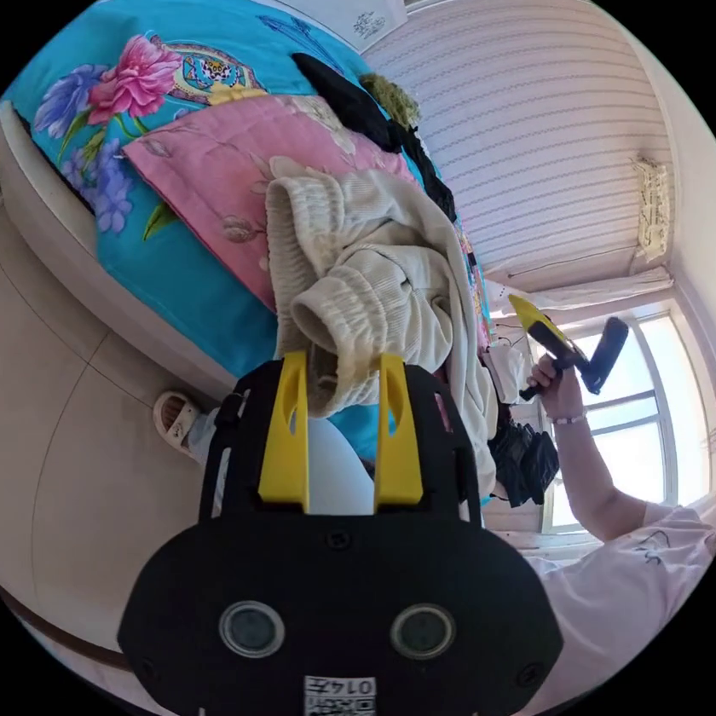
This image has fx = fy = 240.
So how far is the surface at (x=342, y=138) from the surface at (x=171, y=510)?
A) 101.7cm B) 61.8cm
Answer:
A
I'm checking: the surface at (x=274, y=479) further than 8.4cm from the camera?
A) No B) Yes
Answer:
A
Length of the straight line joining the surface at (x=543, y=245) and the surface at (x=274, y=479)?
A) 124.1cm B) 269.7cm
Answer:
B
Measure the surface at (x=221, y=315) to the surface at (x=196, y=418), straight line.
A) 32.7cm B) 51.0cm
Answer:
B
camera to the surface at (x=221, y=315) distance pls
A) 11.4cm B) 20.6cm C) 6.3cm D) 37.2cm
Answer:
B
